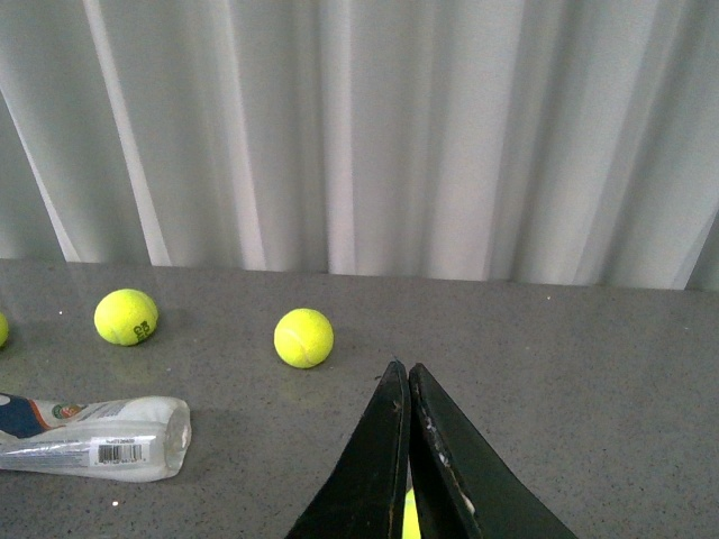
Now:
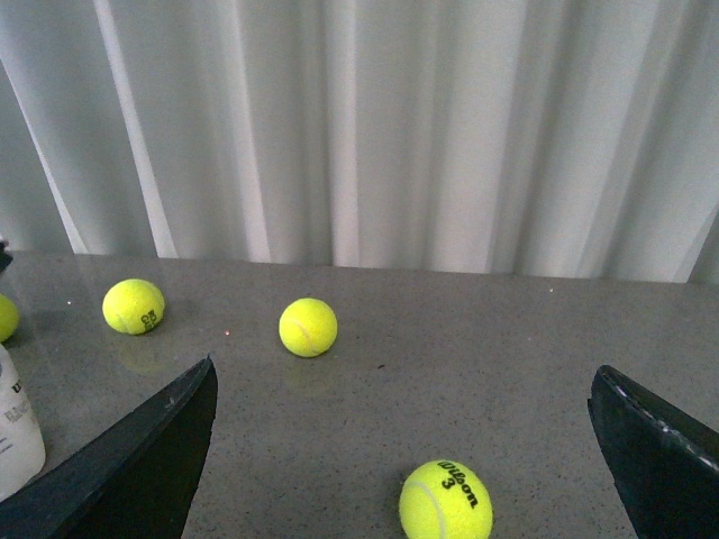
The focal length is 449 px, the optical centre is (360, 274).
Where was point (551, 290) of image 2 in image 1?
[548, 297]
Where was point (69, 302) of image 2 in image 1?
[60, 312]
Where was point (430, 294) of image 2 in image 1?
[427, 302]
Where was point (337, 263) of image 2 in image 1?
[333, 270]
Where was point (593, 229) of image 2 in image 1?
[591, 236]
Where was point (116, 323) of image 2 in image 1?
[108, 334]
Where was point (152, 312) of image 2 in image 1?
[145, 323]
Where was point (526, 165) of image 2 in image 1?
[523, 171]
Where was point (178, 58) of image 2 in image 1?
[170, 64]
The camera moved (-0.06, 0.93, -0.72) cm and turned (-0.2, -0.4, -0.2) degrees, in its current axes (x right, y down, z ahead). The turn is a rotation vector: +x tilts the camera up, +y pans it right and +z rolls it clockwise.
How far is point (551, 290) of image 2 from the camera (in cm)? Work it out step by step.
Match in image 1: (548, 297)
Lens distortion: small
Without the rotation = (548, 297) rotated by (0.2, 0.4, 0.2) degrees = (552, 296)
Parallax in y = 296 - 290 = 6 px, too small to triangulate
Depth by eye ≈ 66.8 cm
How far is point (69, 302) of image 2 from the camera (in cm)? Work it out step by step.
Match in image 1: (60, 312)
Lens distortion: small
Without the rotation = (60, 312) rotated by (0.2, 0.4, 0.2) degrees = (64, 309)
Parallax in y = 309 - 302 = 7 px, too small to triangulate
Depth by eye ≈ 62.3 cm
